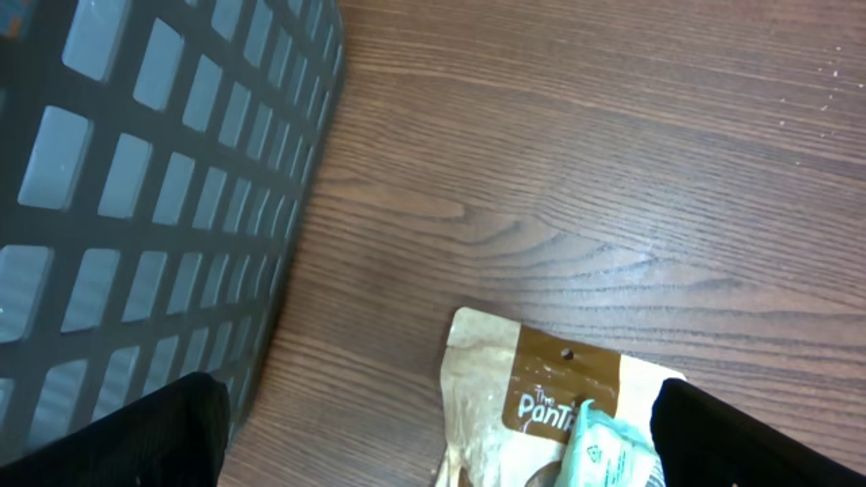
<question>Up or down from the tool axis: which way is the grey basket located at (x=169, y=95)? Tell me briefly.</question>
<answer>Move the gripper up.</answer>
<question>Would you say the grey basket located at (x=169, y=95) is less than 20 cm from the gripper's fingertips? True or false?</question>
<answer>true</answer>
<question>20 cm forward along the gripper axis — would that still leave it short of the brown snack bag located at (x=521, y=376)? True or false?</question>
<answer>false</answer>
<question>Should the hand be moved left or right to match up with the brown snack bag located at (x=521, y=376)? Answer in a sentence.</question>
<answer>Compared with the jaws, the brown snack bag located at (x=521, y=376) is off to the right.</answer>
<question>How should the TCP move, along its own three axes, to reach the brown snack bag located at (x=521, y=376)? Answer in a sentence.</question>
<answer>The gripper should go 5.5 cm right, 12.3 cm down and 14.0 cm forward.</answer>
